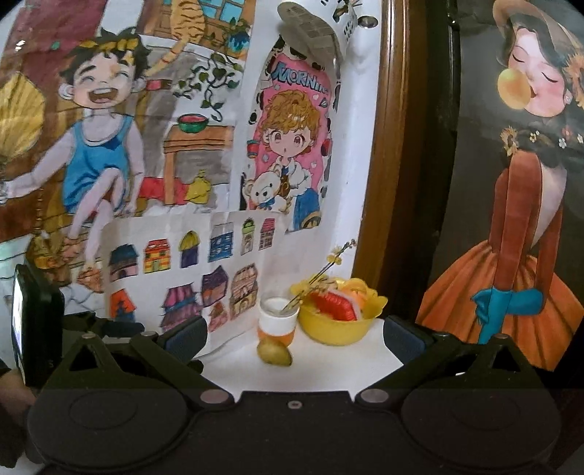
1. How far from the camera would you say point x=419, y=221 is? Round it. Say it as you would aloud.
seventy-eight centimetres
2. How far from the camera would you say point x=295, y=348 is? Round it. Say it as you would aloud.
fifty-seven centimetres
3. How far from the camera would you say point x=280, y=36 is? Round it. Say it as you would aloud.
thirty-seven centimetres
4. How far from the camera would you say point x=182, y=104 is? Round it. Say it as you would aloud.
thirty-one centimetres
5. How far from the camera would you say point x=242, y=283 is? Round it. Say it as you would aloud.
fifty centimetres
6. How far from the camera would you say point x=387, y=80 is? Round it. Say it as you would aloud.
fifty-four centimetres
